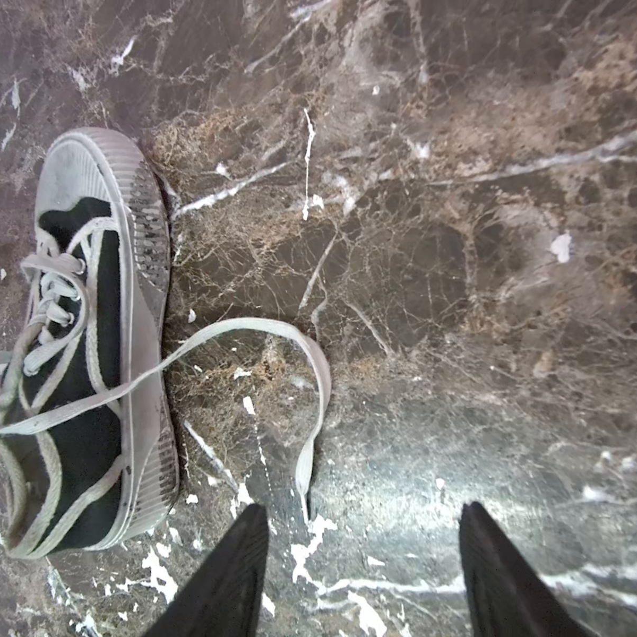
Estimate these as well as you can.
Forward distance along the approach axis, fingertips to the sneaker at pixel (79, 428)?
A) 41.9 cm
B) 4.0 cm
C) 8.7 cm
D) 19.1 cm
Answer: C
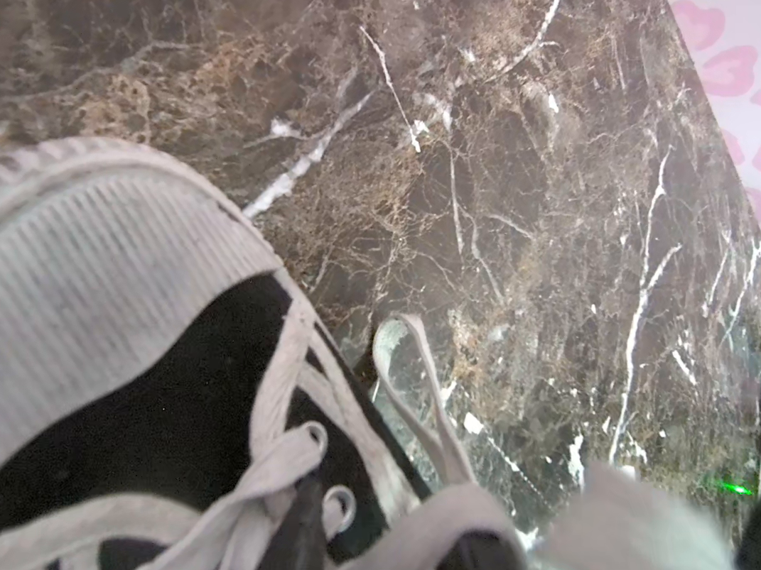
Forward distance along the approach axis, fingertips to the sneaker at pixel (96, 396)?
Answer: 0.8 cm
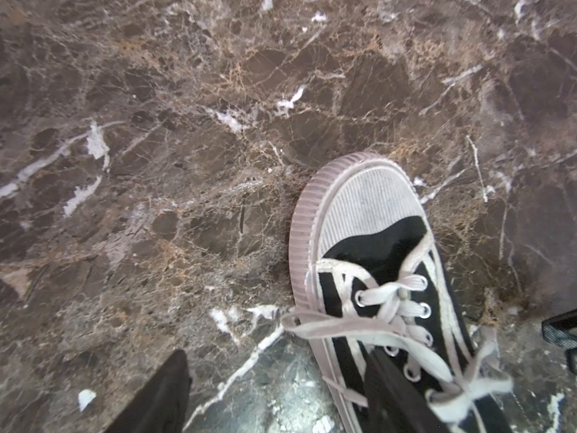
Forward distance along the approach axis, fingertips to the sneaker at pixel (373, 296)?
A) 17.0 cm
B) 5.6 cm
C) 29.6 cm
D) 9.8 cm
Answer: B
